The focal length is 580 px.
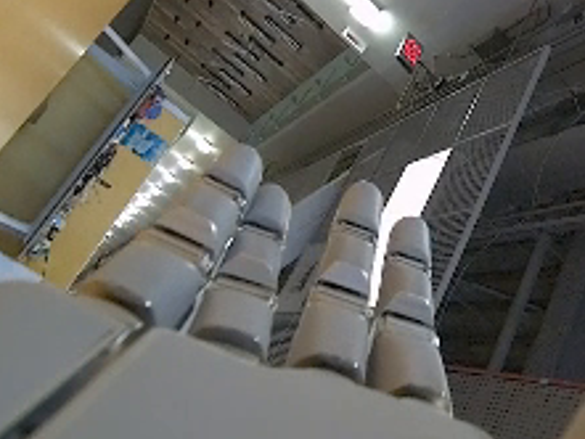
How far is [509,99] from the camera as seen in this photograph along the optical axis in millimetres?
3663

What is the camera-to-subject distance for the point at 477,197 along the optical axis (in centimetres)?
319.8

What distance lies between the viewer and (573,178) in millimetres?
3377

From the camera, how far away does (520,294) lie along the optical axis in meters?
3.444

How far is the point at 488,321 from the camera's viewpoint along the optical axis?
3.627m

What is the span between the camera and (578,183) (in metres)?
3.373

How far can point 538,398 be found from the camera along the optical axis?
8.010 feet

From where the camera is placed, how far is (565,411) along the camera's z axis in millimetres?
2278
